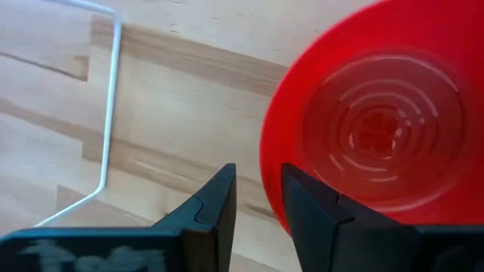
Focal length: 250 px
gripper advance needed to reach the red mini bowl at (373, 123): 1.0 inches
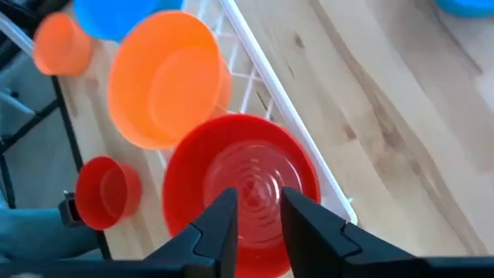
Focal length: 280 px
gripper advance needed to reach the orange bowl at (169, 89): 7.3 inches
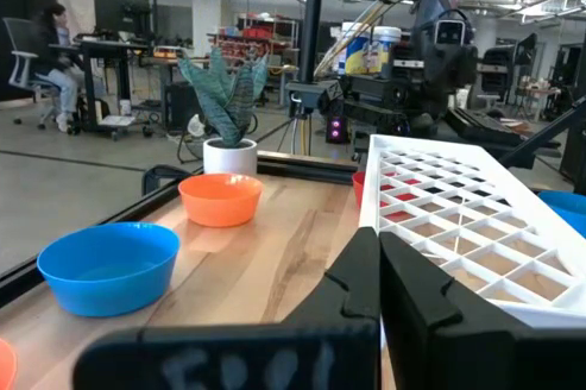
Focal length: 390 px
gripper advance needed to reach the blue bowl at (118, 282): 7.9 inches
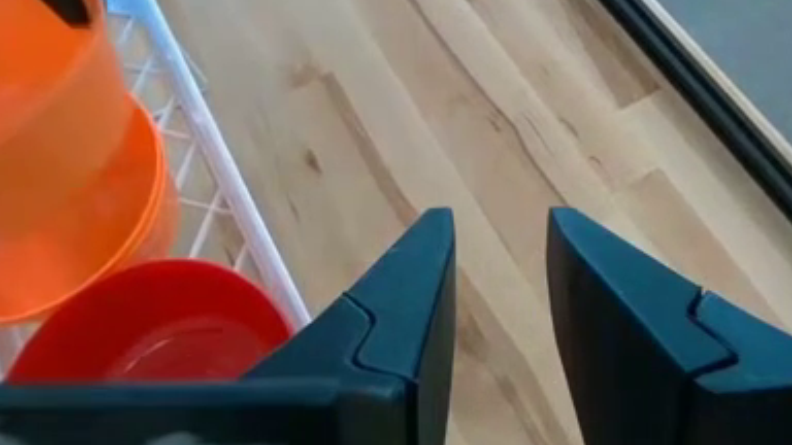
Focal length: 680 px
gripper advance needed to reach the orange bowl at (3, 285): 5.5 inches
